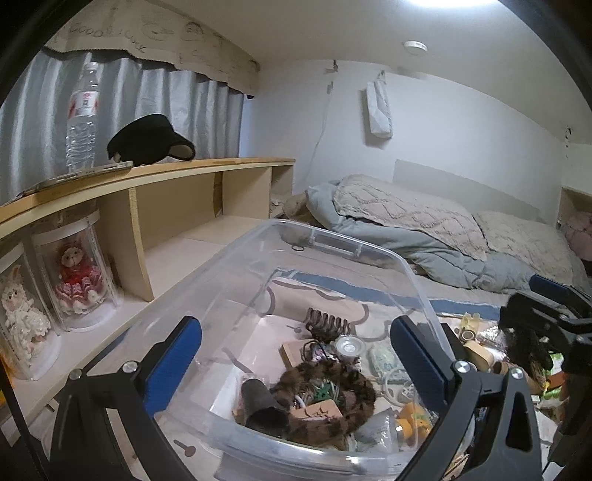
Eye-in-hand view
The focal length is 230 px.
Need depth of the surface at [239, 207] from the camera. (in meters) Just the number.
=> 1.025
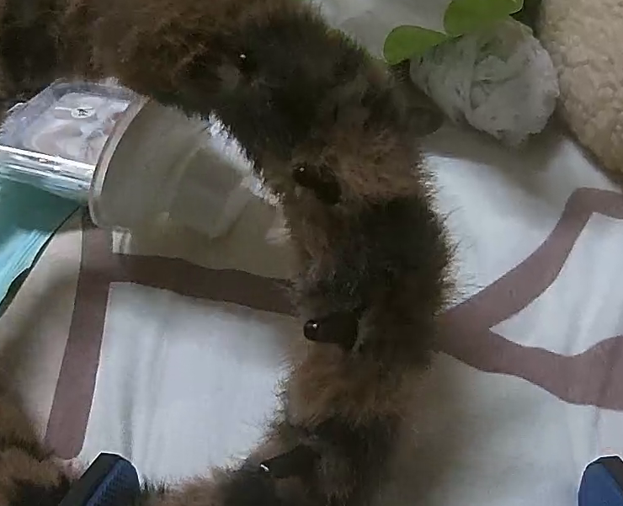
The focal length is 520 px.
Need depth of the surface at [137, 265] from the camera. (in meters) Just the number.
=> 0.153
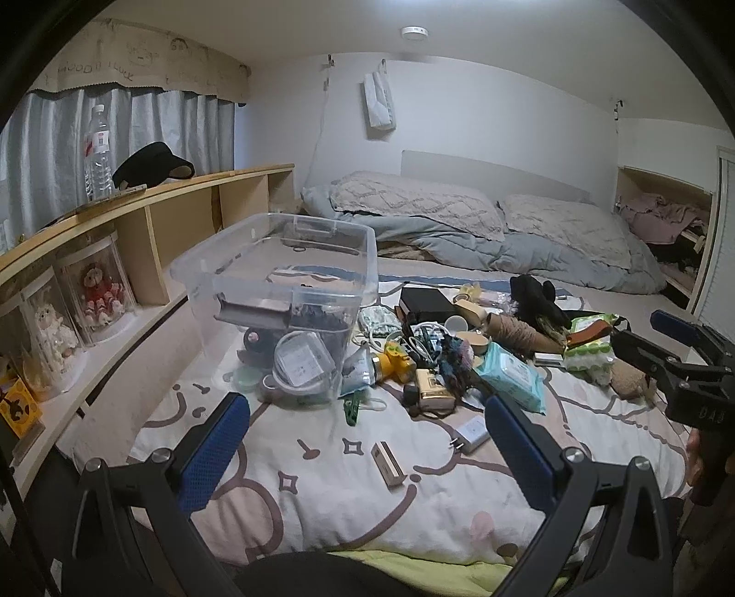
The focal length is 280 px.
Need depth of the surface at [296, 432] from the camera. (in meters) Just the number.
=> 0.340
